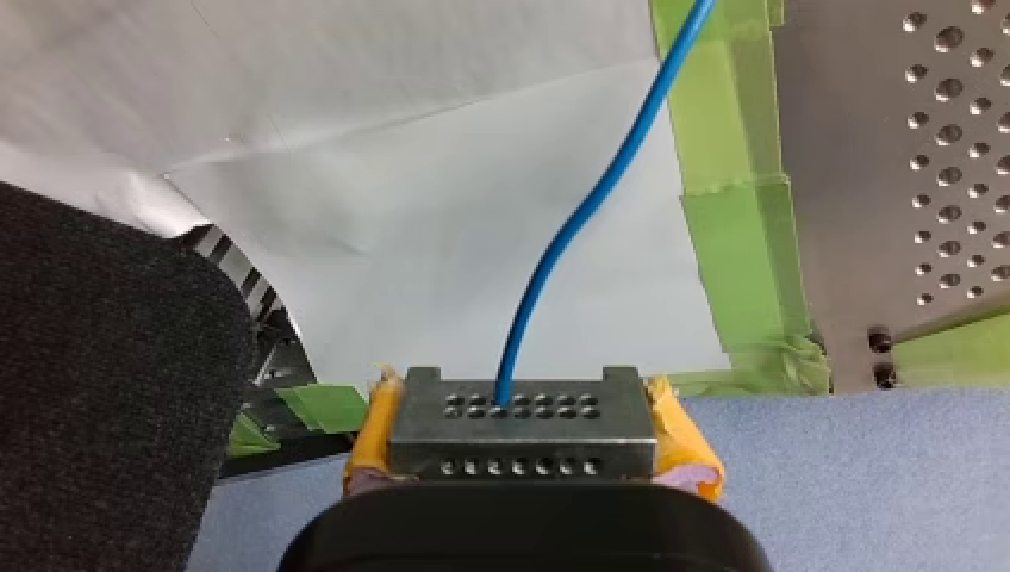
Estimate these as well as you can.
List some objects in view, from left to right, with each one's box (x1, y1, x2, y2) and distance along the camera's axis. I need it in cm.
1. black fabric chair: [0, 184, 255, 572]; 37.4 cm
2. green tape: [229, 412, 281, 458]; 53.7 cm
3. green tape: [276, 384, 367, 434]; 50.4 cm
4. green tape: [653, 0, 829, 396]; 27.6 cm
5. perforated metal plate: [777, 0, 1010, 391]; 26.7 cm
6. green tape: [893, 315, 1010, 386]; 34.6 cm

